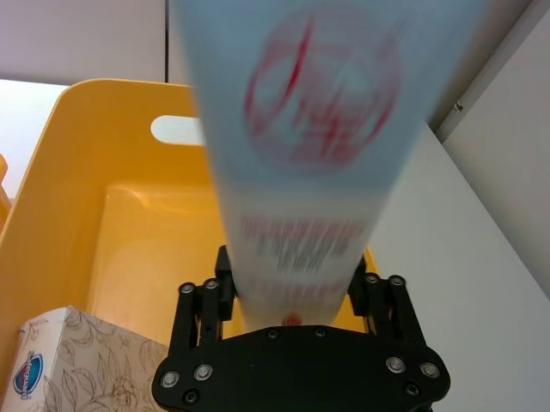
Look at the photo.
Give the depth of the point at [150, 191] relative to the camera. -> About 34.2cm.
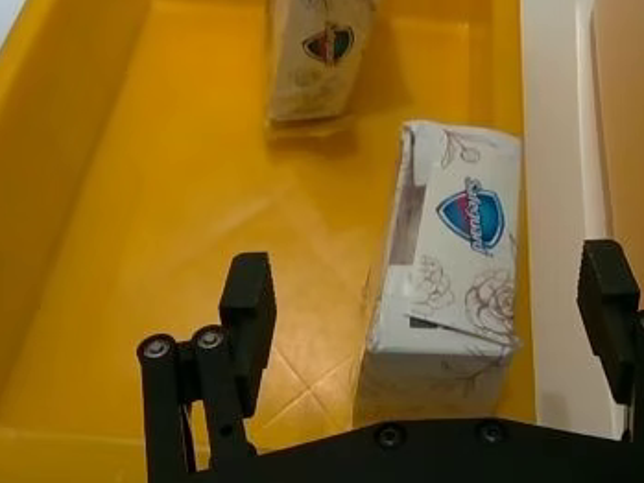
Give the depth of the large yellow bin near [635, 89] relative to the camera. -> About 24.6cm.
